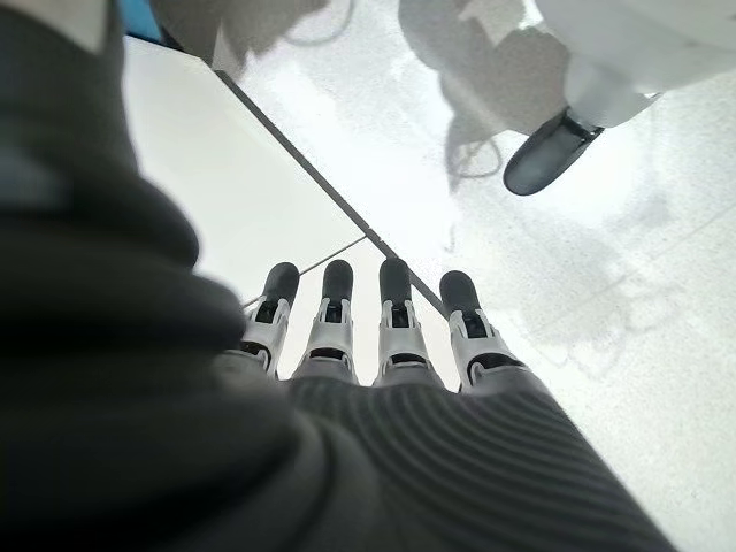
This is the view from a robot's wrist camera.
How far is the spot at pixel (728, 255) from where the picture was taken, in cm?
~41.3 cm.
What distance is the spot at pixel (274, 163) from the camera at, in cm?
~47.1 cm.
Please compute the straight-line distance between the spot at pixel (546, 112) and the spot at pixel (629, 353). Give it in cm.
~34.7 cm.
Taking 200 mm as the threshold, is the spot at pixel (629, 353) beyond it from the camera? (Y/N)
Y.
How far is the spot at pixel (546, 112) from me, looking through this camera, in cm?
~44.7 cm.
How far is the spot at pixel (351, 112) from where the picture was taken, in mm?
~541 mm.
